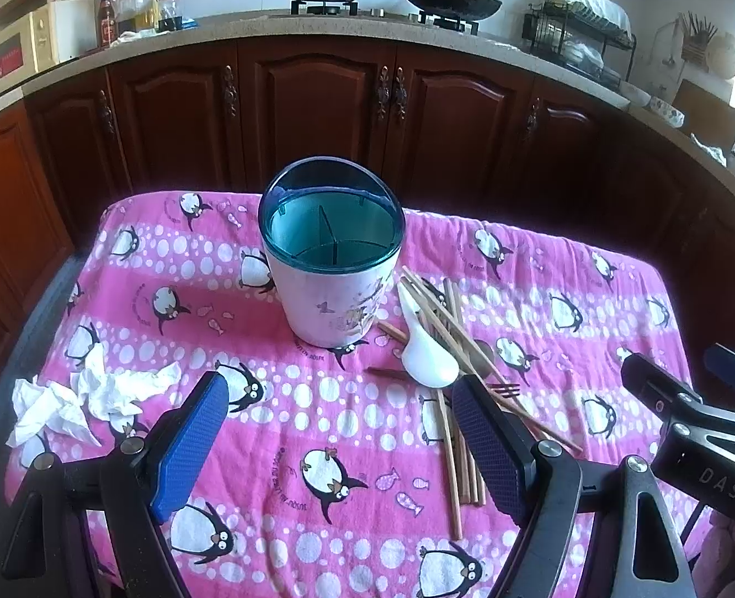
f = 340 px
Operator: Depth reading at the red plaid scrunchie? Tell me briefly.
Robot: No red plaid scrunchie in view, so I can't say.
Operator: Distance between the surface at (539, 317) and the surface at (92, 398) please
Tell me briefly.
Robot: Between the surface at (539, 317) and the surface at (92, 398), the distance is 485 millimeters.
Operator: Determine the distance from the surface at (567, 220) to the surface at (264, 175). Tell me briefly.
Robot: A string stretched from the surface at (567, 220) to the surface at (264, 175) would measure 1052 millimeters.
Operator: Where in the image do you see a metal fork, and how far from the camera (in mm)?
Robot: (502, 390), 308 millimeters
